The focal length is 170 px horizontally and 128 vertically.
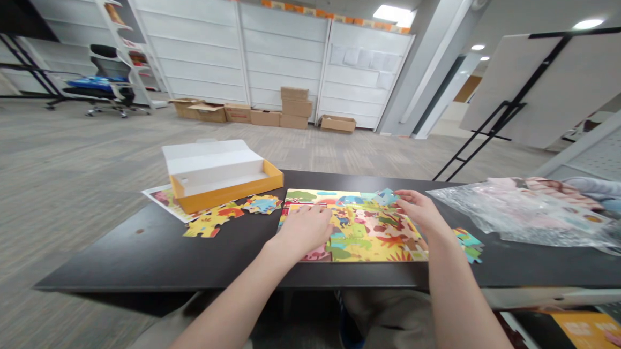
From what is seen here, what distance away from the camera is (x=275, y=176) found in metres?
0.444

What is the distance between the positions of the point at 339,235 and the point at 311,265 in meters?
0.086

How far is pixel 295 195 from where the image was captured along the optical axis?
44.6 cm

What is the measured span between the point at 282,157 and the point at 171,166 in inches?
52.95

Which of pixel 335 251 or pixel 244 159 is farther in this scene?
pixel 244 159

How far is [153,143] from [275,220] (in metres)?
2.050

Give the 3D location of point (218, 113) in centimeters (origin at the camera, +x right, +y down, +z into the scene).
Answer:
(-134.3, -118.5, 255.8)

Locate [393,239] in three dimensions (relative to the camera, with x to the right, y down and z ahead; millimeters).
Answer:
(175, 182, 340)

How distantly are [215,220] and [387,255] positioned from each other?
0.352 meters

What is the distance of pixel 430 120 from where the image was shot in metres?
2.775

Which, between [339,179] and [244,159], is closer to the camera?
[244,159]

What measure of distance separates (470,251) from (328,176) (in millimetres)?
1298

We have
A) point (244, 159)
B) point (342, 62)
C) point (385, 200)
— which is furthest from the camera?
point (342, 62)

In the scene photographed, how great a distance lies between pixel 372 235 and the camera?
1.139 ft

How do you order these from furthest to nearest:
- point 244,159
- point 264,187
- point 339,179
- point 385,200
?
point 339,179 > point 244,159 > point 264,187 > point 385,200

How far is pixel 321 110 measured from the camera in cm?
280.3

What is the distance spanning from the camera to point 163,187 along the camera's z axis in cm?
44.9

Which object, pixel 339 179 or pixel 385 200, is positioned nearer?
pixel 385 200

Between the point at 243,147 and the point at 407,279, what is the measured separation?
612mm

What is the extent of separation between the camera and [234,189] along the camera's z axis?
1.325ft

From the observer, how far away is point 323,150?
203.0 cm

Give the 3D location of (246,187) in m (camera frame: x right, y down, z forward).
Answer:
(-0.151, 0.040, 0.416)

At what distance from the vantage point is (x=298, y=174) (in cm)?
155.8
